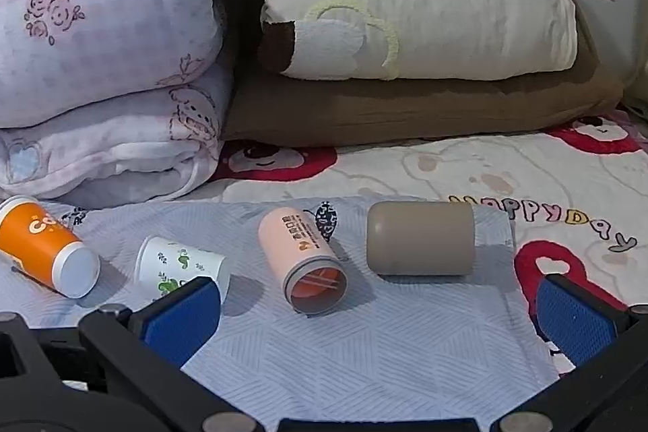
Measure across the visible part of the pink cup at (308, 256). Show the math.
Physical span ≈ 5.9 cm
Opposite edges: (273, 273), (329, 246)
Span in the image = sqrt((329 - 273)^2 + (273 - 246)^2) = 62 px
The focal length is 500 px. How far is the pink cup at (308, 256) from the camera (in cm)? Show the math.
Depth = focal length * physical span / span in the image = 500 * 5.9 / 62 = 47.6 cm
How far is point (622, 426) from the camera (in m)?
0.052
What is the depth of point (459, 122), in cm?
75.8
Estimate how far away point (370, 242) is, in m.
0.483
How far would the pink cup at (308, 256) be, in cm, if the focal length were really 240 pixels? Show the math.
Depth = focal length * physical span / span in the image = 240 * 5.9 / 62 = 22.8 cm
